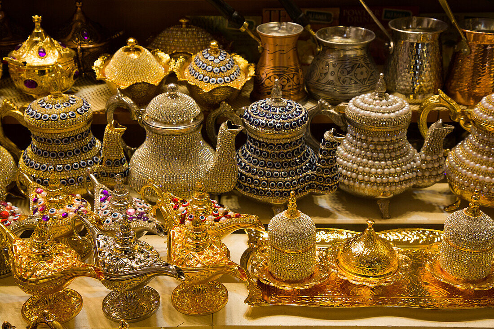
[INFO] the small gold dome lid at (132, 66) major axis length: 0.12 m
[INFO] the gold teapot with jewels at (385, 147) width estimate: 0.18 m
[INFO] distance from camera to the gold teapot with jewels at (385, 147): 1.33 m
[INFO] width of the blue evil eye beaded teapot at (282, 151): 0.18 m
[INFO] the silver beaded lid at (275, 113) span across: 0.09 m
